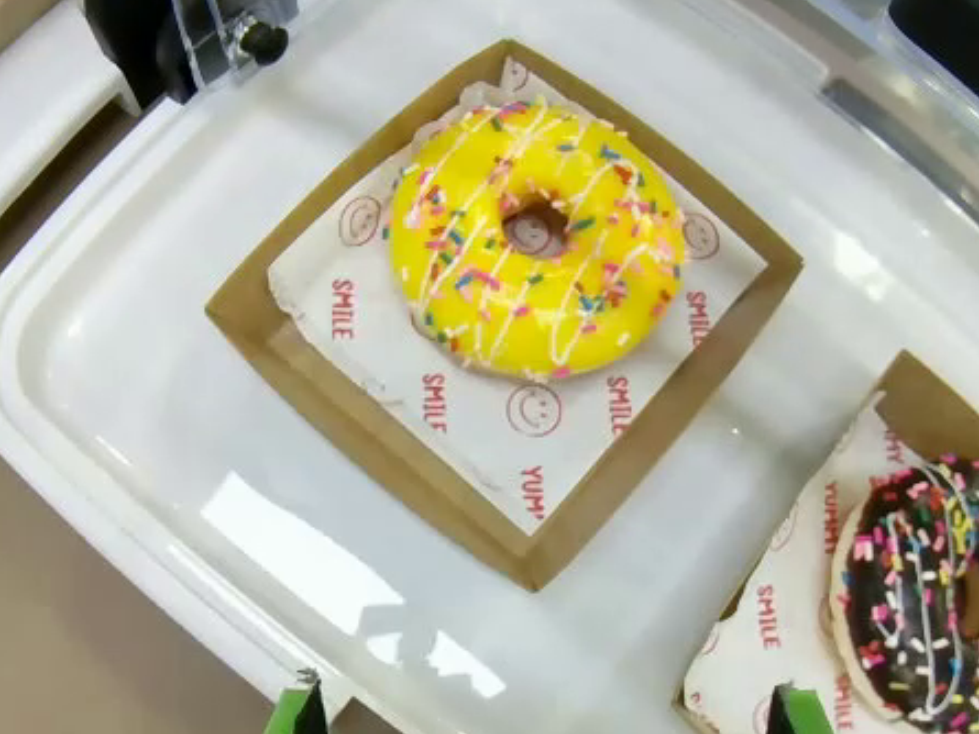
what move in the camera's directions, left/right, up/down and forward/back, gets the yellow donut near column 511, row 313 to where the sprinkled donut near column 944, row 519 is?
Right by 13.5 cm / down by 6.0 cm / back by 0.1 cm.

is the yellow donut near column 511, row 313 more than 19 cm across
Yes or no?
No.

